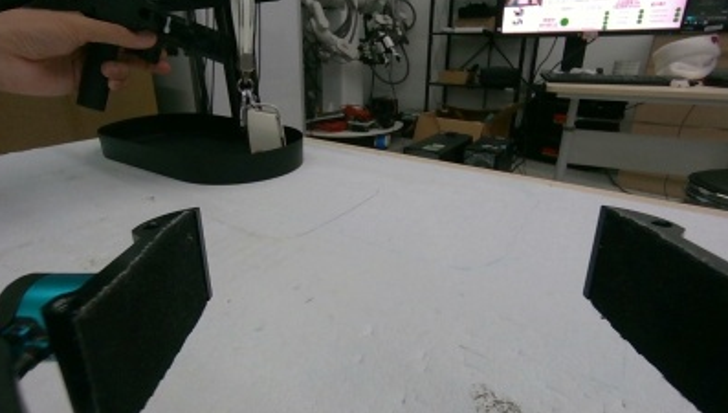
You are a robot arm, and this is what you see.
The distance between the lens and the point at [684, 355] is three inches.
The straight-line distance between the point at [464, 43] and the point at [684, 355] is one hundred thirty-three inches.
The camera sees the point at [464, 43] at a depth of one hundred twenty-two inches.
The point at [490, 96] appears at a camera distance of one hundred seventeen inches.
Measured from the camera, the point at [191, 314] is three inches away.
